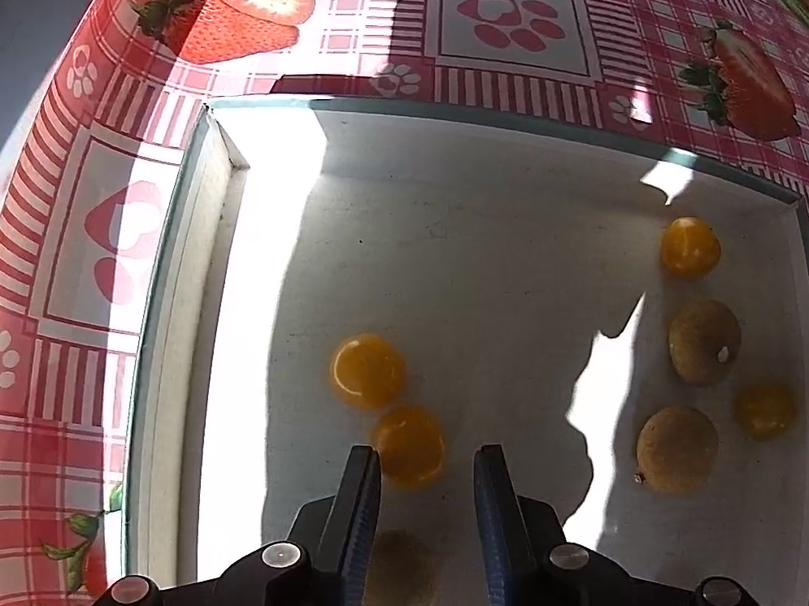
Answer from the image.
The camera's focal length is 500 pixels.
**Question:** one of the yellow fruits, width
**Answer:** 2.2 cm.

**Question:** I need the actual distance from the tan round fruit at (402, 577) to the white tray at (179, 281), not the on-screen one.
**Answer:** 9.9 cm.

**Question:** Estimate depth: the yellow fruits.
**Answer:** 13.2 cm.

